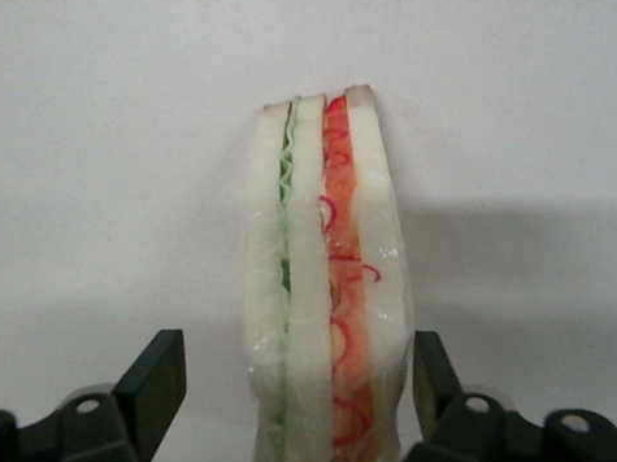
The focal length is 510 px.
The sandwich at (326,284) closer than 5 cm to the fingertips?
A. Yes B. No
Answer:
A
